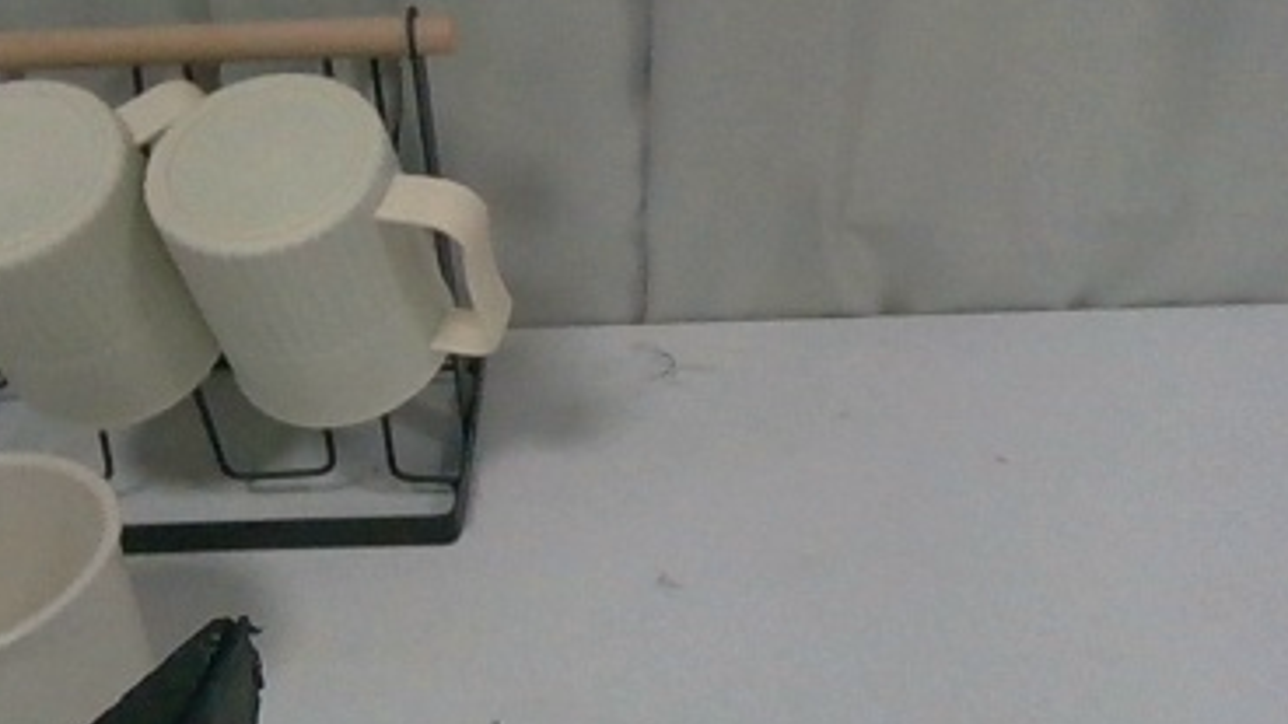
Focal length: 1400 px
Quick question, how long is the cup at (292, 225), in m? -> It measures roughly 0.12 meters.
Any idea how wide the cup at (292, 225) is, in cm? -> My estimate is 8 centimeters.
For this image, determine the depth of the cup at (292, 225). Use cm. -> The depth is 41 centimeters.
